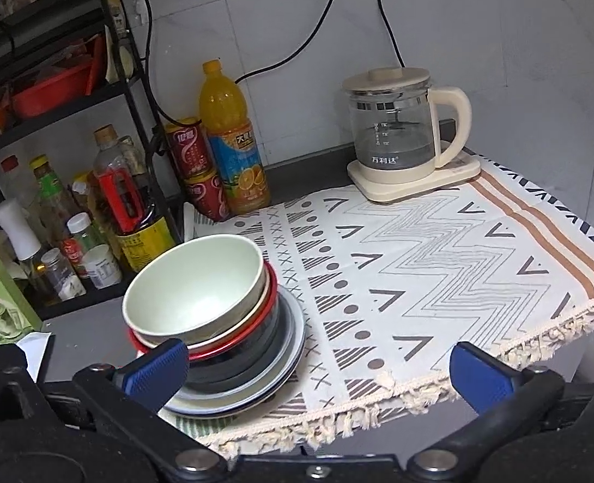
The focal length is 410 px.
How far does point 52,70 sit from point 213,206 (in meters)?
0.381

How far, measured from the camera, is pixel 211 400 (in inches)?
14.62

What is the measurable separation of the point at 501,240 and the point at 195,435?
469mm

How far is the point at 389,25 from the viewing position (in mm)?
701

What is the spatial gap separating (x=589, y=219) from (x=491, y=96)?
0.645m

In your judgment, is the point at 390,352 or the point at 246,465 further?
the point at 390,352

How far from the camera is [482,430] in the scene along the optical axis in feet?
0.204

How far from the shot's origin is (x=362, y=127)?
0.648 m

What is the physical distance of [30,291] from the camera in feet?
2.111

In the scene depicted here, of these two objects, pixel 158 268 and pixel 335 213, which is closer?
pixel 158 268

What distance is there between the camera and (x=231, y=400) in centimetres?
37.0

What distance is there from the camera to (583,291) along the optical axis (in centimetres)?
41.6

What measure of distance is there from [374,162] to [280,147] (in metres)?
0.211

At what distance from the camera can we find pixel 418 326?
44.8cm

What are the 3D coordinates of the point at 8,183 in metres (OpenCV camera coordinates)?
(-0.544, -0.110, 0.621)

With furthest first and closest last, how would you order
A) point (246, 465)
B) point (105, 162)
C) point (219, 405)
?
1. point (105, 162)
2. point (219, 405)
3. point (246, 465)

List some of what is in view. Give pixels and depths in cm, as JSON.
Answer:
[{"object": "pale green bowl", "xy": [194, 289], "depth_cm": 46.0}]

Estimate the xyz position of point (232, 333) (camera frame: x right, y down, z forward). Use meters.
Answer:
(-0.057, 0.080, 0.349)
